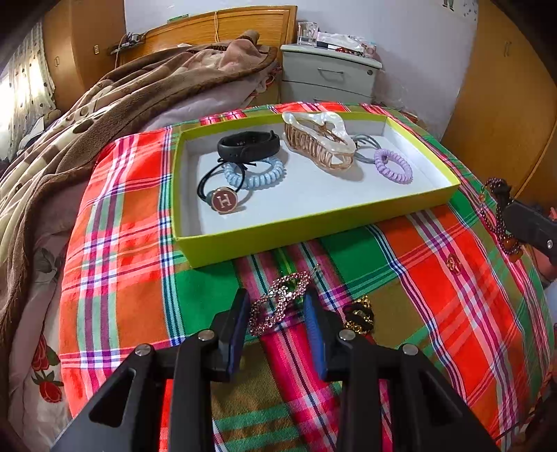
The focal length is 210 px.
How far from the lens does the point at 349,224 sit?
152 mm

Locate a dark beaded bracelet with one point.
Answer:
[501, 216]

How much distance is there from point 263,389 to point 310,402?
0.092 feet

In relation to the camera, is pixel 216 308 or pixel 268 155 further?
pixel 268 155

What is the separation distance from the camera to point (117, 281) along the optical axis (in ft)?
0.42

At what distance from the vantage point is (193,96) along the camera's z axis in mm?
403

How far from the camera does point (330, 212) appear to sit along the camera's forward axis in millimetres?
129

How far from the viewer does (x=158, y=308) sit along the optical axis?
0.12 m

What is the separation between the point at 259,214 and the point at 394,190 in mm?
141

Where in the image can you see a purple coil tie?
(393, 166)

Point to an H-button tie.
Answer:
(224, 200)

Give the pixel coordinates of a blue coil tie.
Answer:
(255,178)

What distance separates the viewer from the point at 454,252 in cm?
15.3

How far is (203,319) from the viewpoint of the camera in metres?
0.12

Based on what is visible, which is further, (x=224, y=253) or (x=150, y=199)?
(x=150, y=199)

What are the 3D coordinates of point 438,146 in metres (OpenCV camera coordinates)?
(0.292, -0.166, 0.274)

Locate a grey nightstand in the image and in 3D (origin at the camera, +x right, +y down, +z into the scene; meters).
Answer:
(327,74), at (0.203, -0.647, 0.640)

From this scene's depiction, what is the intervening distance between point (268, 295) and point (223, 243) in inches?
1.65

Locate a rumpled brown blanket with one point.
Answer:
[104, 114]

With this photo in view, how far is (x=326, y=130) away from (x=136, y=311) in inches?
9.05

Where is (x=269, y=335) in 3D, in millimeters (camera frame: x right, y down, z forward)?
(-4, 56, 116)

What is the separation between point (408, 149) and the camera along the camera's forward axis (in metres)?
0.23
